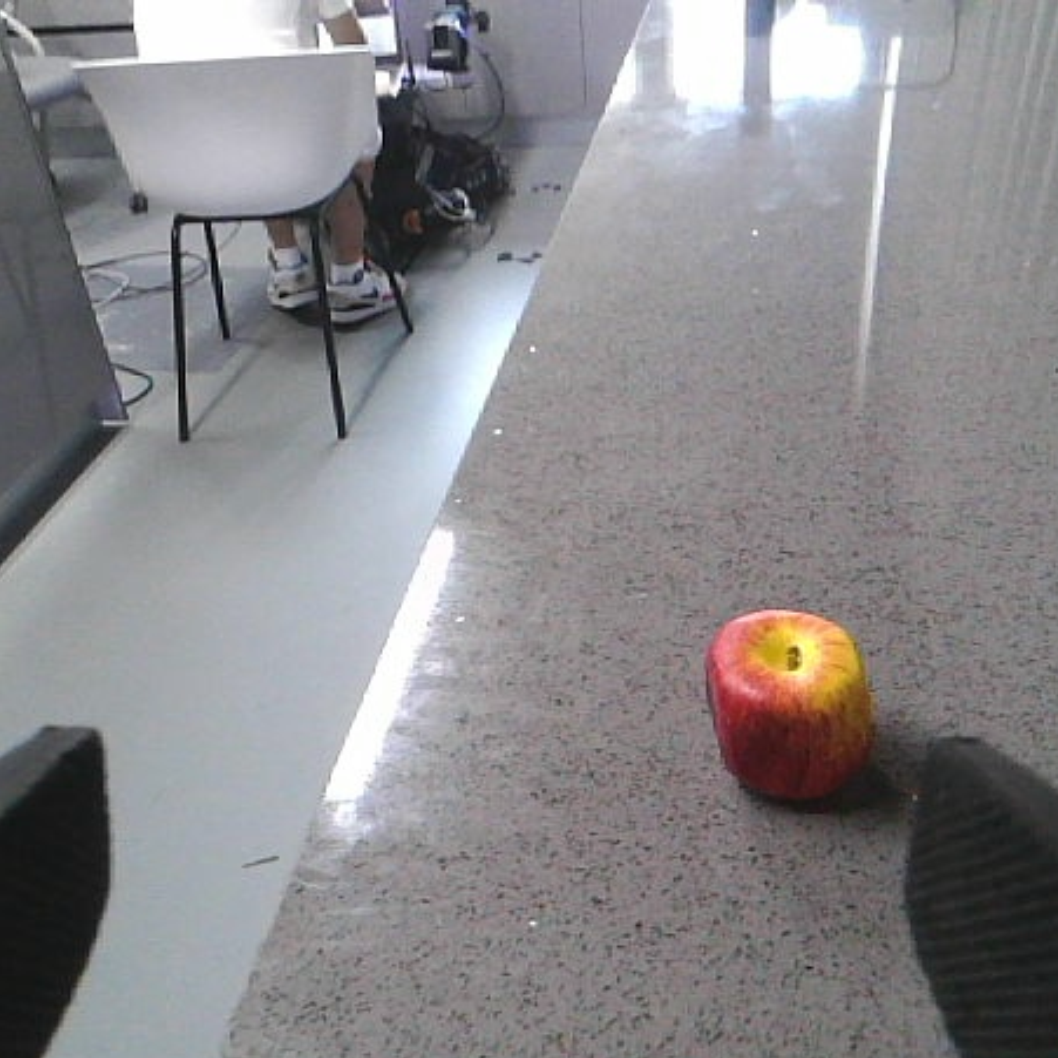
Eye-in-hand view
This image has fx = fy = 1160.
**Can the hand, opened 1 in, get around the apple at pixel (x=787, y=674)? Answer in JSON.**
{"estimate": false}

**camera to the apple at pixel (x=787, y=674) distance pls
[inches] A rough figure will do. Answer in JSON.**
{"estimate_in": 18}

